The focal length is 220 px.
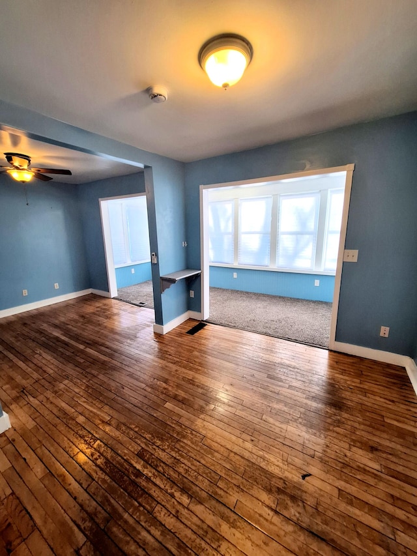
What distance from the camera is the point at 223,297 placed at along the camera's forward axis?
4988 millimetres

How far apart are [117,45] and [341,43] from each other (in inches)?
48.9

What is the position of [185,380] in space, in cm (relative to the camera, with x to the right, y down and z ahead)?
(-24, 108, 227)

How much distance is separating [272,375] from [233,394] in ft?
1.73

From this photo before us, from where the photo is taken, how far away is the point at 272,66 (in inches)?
53.4

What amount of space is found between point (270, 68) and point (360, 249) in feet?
6.51

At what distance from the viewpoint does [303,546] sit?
1.08m

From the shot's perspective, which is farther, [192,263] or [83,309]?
[83,309]

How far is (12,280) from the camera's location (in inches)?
160

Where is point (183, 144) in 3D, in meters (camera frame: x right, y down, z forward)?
(-0.30, -1.60, 2.59)

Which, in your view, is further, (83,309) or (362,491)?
(83,309)

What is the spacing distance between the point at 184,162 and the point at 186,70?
2.05 metres

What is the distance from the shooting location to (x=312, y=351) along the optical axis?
276 centimetres

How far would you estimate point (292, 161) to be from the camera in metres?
2.58

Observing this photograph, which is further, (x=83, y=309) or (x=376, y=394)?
(x=83, y=309)

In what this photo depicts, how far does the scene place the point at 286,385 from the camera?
85.7 inches

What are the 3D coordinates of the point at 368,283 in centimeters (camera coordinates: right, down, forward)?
(182, 6, 245)

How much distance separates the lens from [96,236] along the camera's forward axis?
4969 millimetres

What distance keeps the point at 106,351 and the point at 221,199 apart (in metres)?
4.19

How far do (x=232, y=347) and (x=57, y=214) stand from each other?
4.63 metres

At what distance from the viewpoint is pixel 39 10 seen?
3.23 feet

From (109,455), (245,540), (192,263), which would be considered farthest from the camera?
(192,263)

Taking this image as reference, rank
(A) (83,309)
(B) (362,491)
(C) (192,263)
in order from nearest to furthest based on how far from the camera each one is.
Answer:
(B) (362,491) < (C) (192,263) < (A) (83,309)
